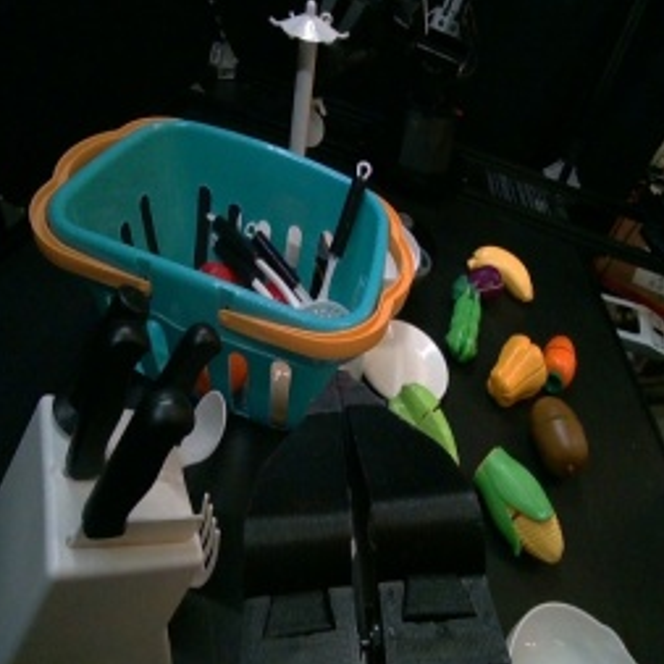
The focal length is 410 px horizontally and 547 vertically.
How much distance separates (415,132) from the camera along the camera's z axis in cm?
72.8

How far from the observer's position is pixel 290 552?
66 mm

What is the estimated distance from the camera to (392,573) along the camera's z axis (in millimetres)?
66

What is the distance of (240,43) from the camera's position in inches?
35.64

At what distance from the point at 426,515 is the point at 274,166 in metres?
0.413

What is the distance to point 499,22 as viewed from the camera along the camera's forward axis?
0.806 metres

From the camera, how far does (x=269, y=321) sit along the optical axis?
0.938ft

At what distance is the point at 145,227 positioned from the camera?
415 millimetres

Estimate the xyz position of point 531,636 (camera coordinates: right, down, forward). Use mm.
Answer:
(157, 180, 320)

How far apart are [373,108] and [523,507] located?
0.723 m

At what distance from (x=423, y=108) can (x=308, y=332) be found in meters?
0.545

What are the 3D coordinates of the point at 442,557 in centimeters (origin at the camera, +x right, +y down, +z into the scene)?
(1.8, 2.7, 6.6)

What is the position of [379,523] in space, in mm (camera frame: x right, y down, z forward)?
(8, 23, 66)

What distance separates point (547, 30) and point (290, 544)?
97.7 cm

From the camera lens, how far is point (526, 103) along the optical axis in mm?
874

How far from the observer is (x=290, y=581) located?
0.066m
